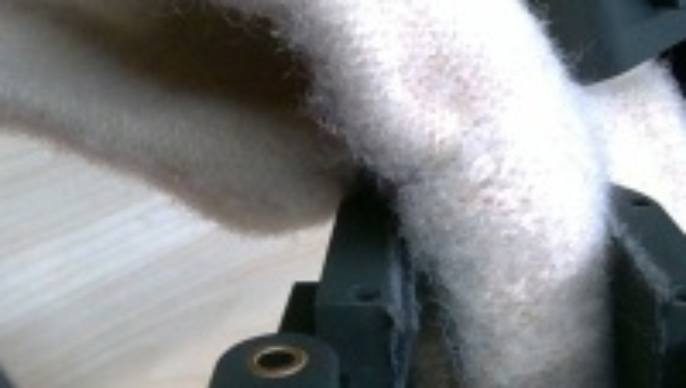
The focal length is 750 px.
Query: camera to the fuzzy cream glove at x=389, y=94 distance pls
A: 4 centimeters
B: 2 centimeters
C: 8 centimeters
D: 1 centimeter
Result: C
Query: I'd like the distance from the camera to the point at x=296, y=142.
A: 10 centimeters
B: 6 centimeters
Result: A
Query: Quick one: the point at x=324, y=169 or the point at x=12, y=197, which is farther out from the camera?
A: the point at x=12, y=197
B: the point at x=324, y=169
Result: A
